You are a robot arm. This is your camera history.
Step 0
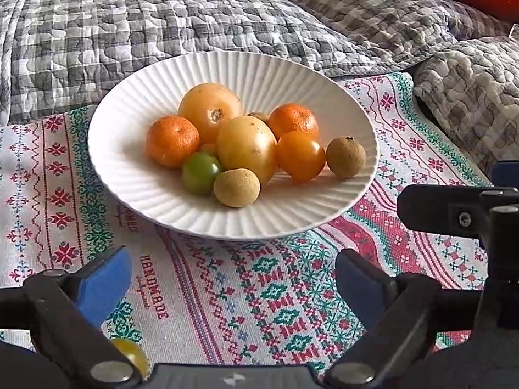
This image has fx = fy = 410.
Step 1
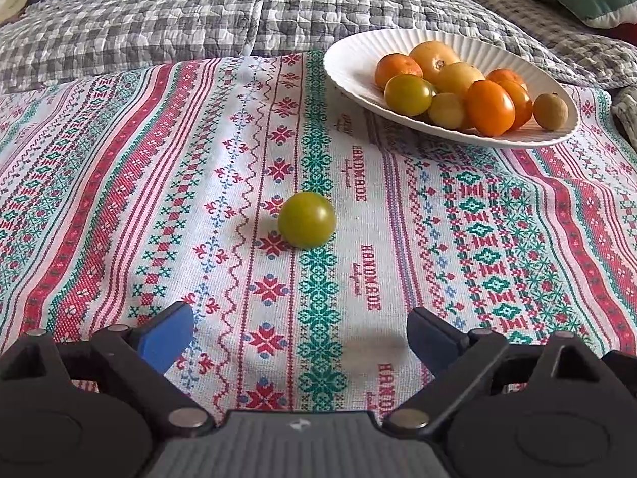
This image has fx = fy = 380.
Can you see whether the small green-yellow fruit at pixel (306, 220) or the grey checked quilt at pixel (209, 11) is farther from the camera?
The grey checked quilt.
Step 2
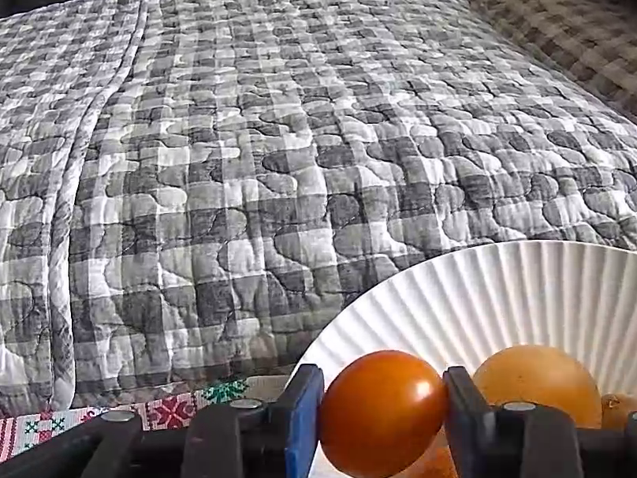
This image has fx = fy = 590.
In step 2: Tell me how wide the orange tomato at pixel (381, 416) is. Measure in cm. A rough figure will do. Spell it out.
Three centimetres.
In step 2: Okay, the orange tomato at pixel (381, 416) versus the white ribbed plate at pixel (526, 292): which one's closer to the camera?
The orange tomato.
